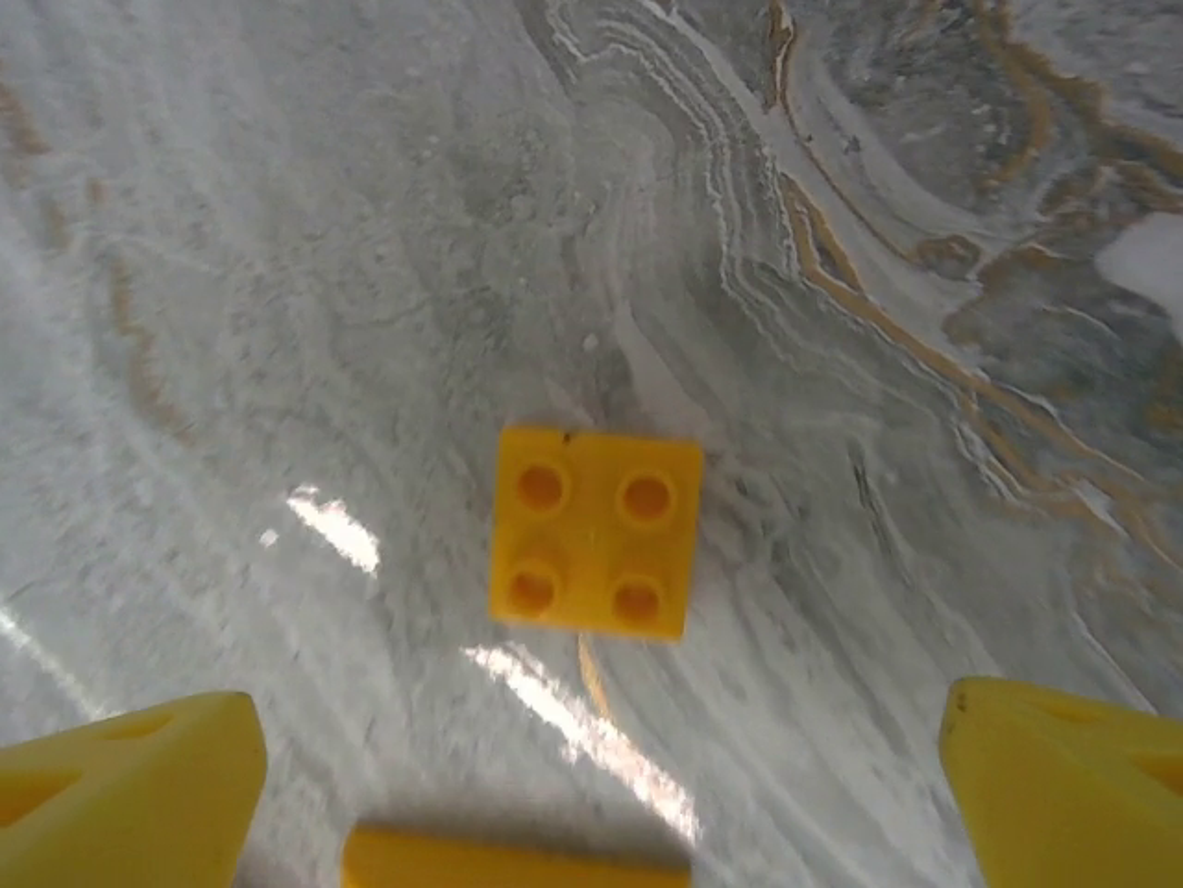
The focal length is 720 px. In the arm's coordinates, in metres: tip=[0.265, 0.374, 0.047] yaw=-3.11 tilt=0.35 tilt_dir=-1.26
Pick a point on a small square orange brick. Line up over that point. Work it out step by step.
Small square orange brick: at (596, 530)
Going straight down, the gripper lands at: (619, 631)
Offset right in the image: about -0.003 m
Offset up in the image: about 0.020 m
Image right, in the arm's axes = (cos(yaw), sin(yaw)) = (cos(-3.11), sin(-3.11)) = (-1.000, -0.032)
Image up, in the arm's axes = (-sin(yaw), cos(yaw)) = (0.032, -1.000)
Move = offset right * image right + offset up * image up = -0.003 * (-1.000, -0.032) + 0.020 * (0.032, -1.000) = (0.004, -0.020) m
New position = tip + move = (0.265, 0.374) + (0.004, -0.020) = (0.269, 0.354) m
Distance to move = sqrt(0.004^2 + (-0.020)^2) = 0.02040 m
Lined up before moving (within 0.02 m)? 0.02040 >= 0.02, so no
